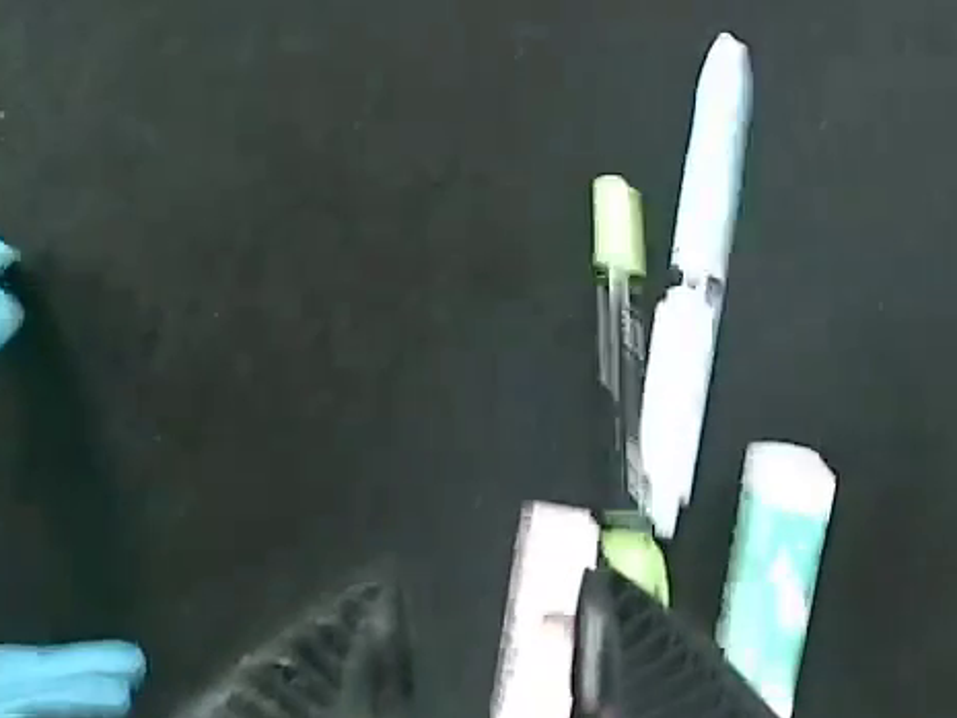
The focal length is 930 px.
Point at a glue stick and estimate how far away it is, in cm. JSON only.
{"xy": [768, 564], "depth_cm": 24.6}
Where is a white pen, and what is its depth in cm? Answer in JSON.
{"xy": [688, 321], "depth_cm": 26.3}
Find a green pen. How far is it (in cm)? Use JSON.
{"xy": [620, 299], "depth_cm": 26.6}
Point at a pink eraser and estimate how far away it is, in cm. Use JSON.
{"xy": [538, 628], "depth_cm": 24.3}
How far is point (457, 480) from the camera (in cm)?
25.4
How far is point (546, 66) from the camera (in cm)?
27.2
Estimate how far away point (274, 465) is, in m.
0.247
